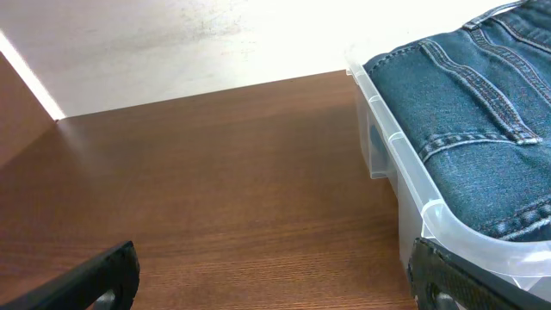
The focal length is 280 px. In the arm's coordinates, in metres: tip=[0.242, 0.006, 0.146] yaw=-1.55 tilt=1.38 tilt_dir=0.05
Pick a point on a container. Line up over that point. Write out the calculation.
Container: pixel (517, 261)
Spot straight below the gripper: below the image
Error right in the image ≈ 0.090 m
Error up in the image ≈ 0.005 m
Image right, in the arm's axes = (cos(yaw), sin(yaw)) = (cos(-1.55), sin(-1.55)) = (0.021, -1.000)
Image up, in the arm's axes = (-sin(yaw), cos(yaw)) = (1.000, 0.021)
Move = error right × image right + error up × image up = 0.090 × (0.021, -1.000) + 0.005 × (1.000, 0.021) = (0.007, -0.090) m
Goal = tip + move = (0.242, 0.006) + (0.007, -0.090) = (0.249, -0.084) m
Distance to move = √(0.007² + (-0.090)²) = 0.090 m
Lined up to begin with (within 0.02 m)? 0.090 ≥ 0.02, so no
